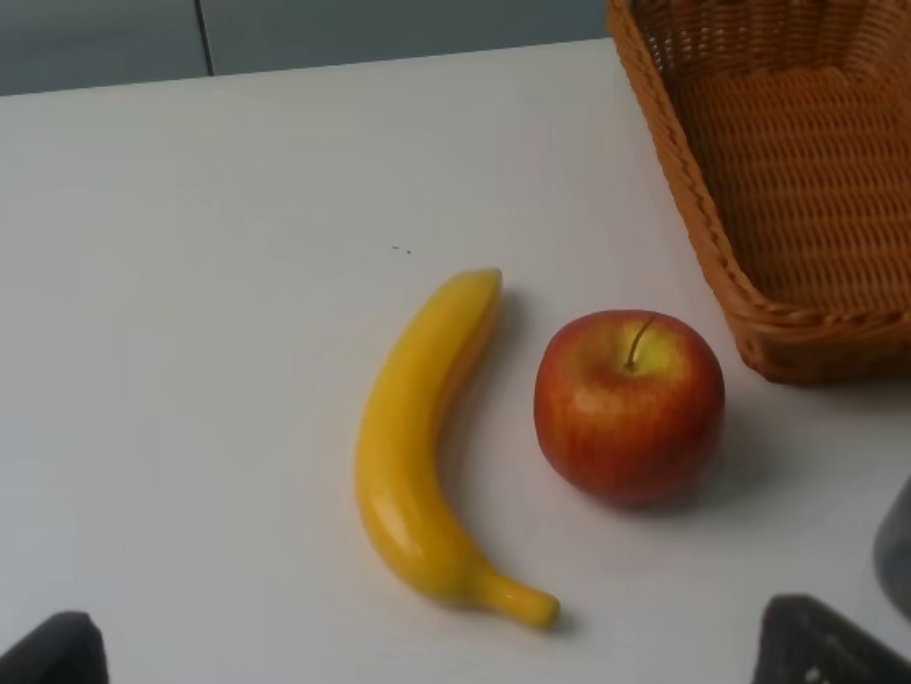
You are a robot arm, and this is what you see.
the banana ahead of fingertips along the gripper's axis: 277 millimeters
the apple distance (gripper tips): 282 millimeters
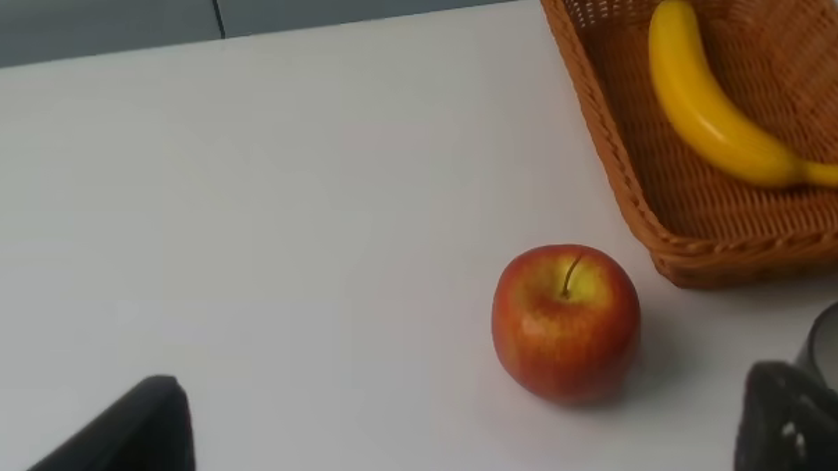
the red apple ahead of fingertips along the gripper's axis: 258 millimeters
